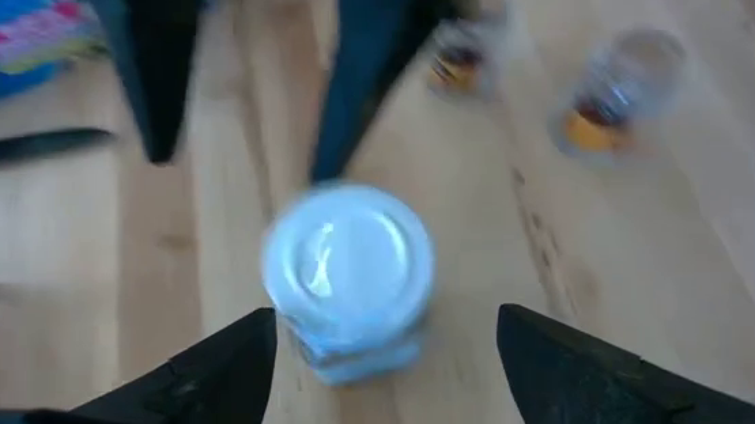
> If the jaws kept going straight ahead, would they pass within 30 millimetres of the white-lidded jar at (347, 252)?
A: No
B: Yes
B
